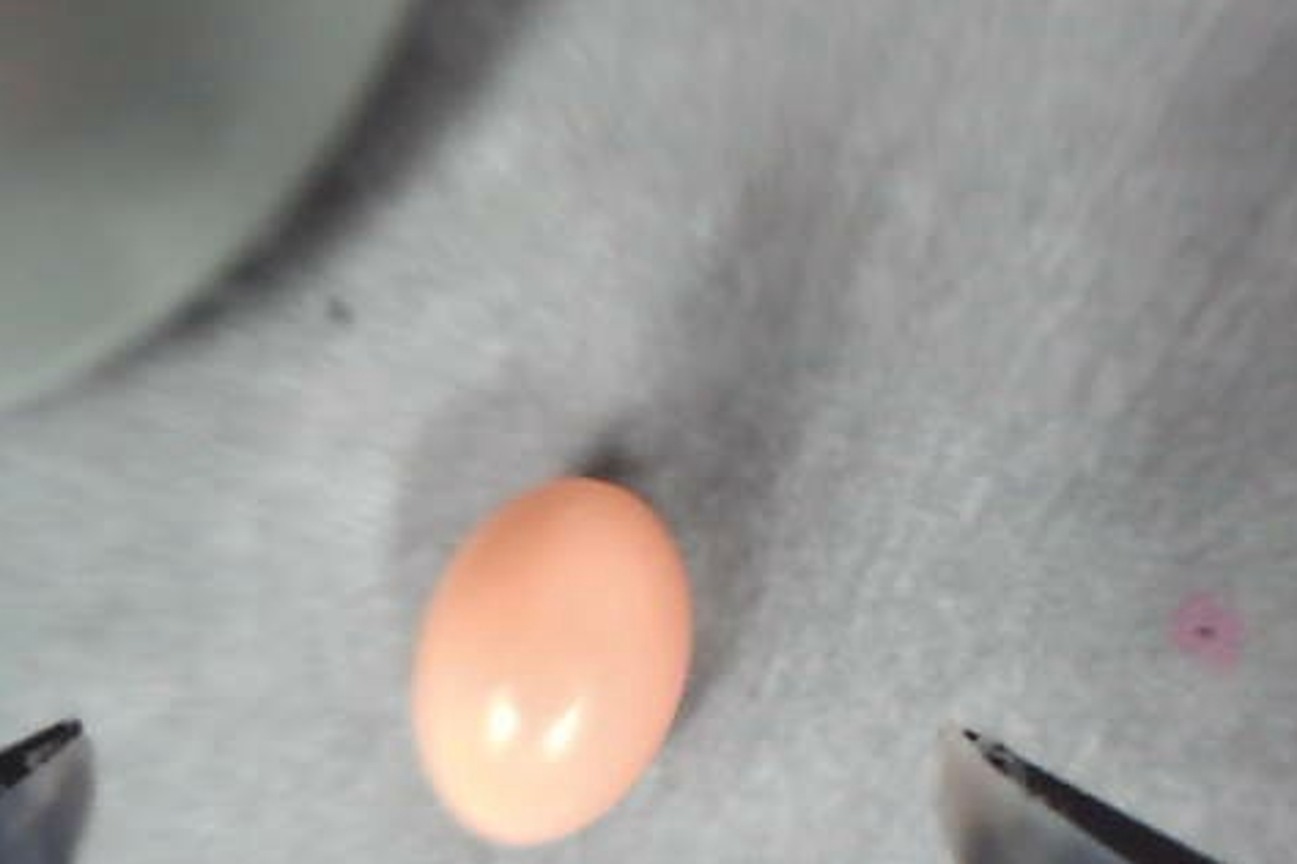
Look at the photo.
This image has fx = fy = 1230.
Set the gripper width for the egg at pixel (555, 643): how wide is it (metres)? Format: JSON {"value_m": 0.042}
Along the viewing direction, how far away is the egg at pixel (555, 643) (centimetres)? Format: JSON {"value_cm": 18.7}
